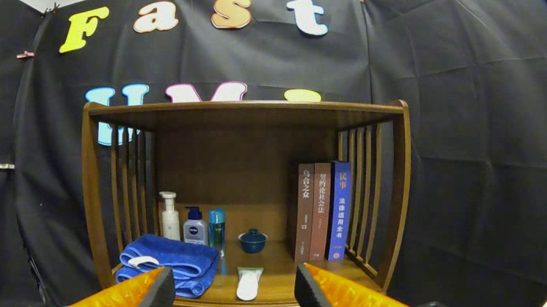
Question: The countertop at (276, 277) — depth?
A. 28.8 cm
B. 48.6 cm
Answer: B

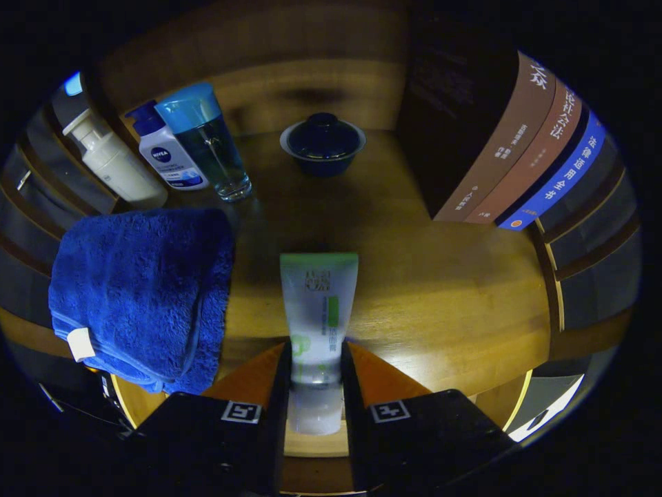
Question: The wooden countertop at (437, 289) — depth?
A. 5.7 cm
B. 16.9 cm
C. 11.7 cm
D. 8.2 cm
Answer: B

